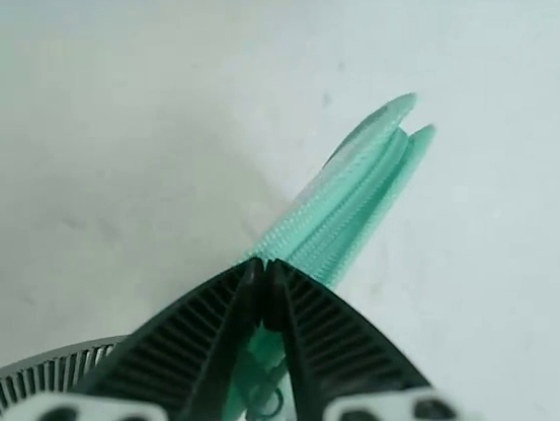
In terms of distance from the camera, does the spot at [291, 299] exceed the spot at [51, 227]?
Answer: no
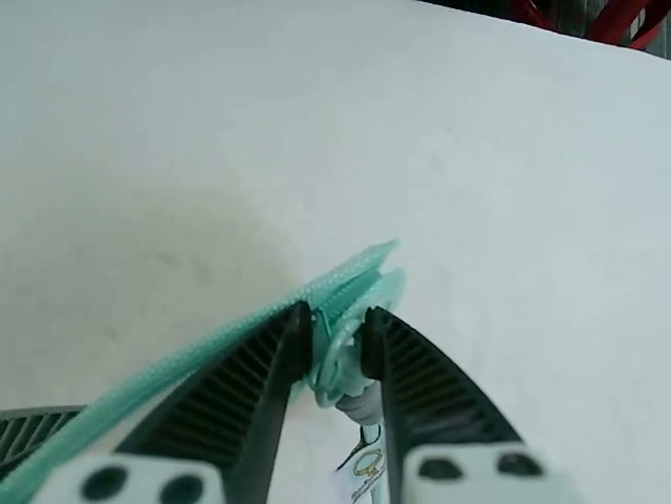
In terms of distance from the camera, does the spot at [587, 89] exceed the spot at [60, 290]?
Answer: yes
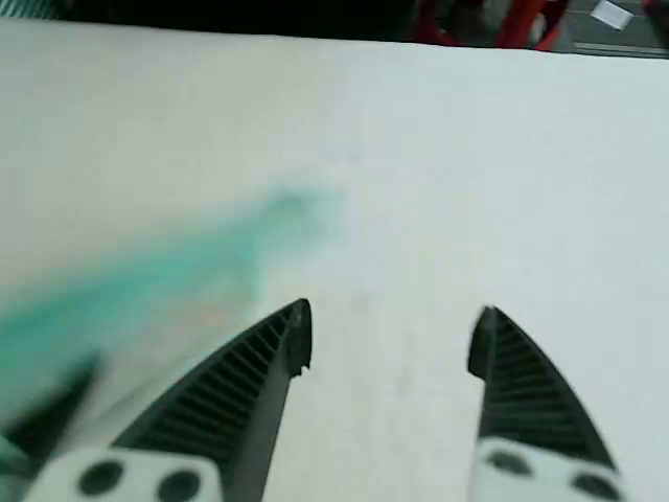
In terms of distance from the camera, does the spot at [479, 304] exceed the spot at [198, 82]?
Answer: no
